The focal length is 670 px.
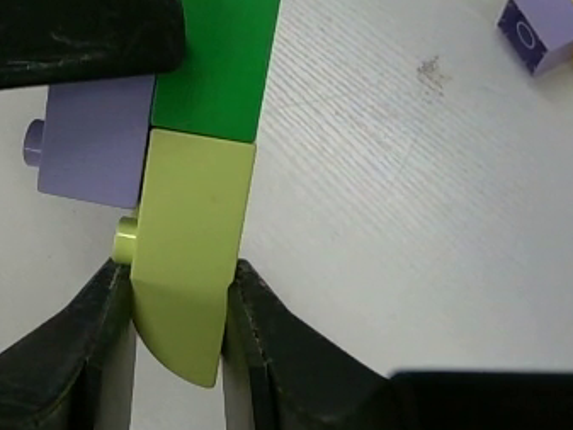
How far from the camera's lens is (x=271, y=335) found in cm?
9.8

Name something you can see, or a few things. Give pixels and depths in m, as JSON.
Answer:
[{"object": "lime brick", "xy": [192, 259], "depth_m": 0.123}]

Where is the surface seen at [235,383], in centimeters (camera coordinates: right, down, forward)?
(-0.9, 2.9, 11.7)

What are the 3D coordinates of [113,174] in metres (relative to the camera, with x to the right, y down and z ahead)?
(-0.031, -0.007, 0.118)

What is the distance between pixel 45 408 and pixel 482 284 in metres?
0.269

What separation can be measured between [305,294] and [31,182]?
0.155 metres

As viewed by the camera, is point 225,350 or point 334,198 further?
point 334,198

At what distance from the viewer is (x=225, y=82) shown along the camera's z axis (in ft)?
0.378

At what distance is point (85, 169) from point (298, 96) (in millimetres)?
226

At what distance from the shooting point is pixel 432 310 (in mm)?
311

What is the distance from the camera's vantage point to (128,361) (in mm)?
138

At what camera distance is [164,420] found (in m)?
0.314

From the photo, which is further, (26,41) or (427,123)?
(427,123)

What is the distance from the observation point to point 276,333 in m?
0.099

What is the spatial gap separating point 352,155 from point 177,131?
21.6 centimetres

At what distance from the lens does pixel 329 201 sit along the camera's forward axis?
32.4cm

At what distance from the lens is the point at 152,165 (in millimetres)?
118

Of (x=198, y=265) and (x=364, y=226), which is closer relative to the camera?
(x=198, y=265)
